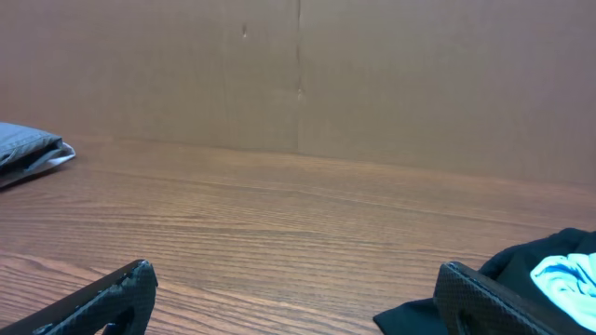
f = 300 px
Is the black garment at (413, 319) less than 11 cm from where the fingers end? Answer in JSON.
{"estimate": false}
